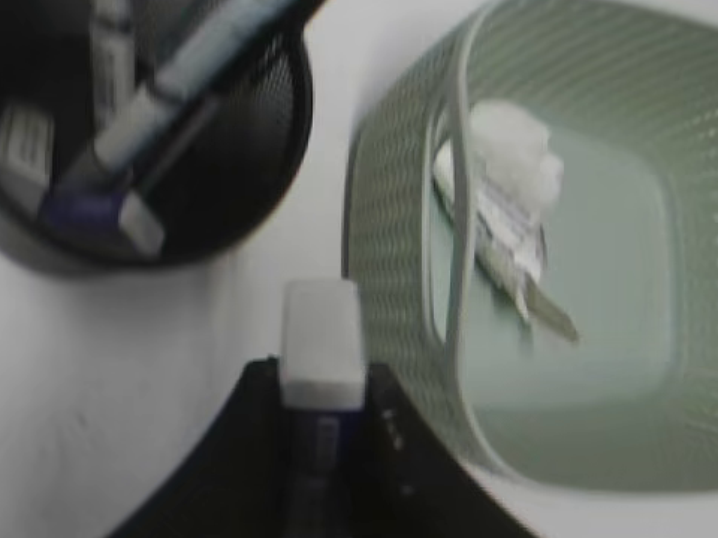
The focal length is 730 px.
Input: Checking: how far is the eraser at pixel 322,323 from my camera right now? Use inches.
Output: It's 4.2 inches away.
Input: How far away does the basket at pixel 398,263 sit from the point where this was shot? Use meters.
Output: 0.226 meters, roughly.
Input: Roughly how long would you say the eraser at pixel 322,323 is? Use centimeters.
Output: It's 2.0 centimeters long.
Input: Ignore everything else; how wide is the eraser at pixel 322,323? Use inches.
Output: Something like 0.5 inches.
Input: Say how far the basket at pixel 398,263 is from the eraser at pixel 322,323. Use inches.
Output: The distance is about 4.8 inches.
